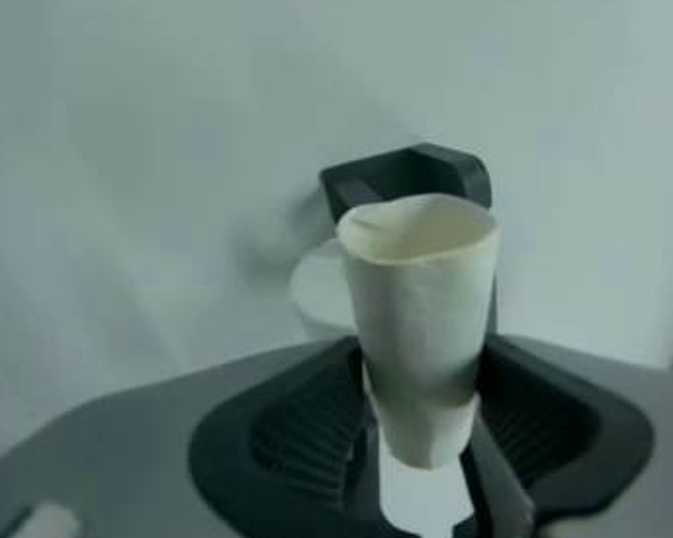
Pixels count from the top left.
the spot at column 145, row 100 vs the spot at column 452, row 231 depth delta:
10.5 centimetres
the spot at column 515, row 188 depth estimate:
23.1 centimetres
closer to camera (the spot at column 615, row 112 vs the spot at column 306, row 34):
the spot at column 306, row 34
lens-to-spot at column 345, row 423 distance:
9.7 centimetres
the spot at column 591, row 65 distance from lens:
17.3 centimetres
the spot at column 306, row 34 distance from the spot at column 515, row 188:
22.4 centimetres
